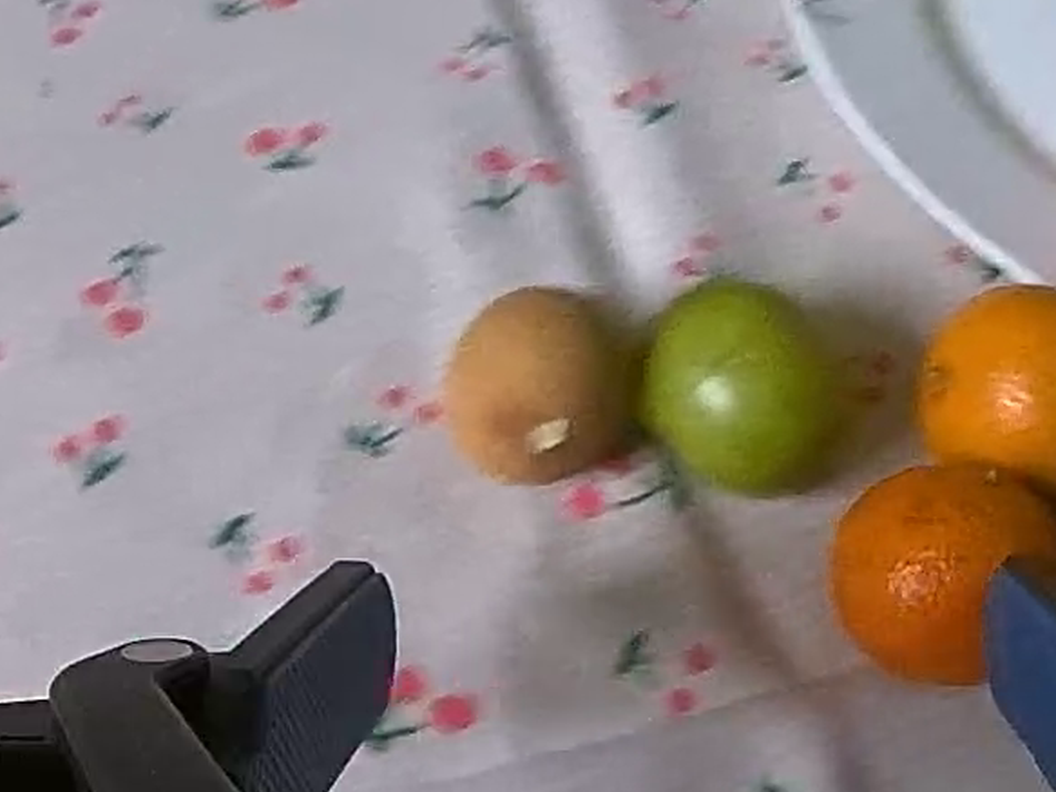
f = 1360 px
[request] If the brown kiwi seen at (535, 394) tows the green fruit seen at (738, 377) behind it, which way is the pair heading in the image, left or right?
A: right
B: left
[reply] B
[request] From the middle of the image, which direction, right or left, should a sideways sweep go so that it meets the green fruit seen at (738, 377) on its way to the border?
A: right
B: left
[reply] A
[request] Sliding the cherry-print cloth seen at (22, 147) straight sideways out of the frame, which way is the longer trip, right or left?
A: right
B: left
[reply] A
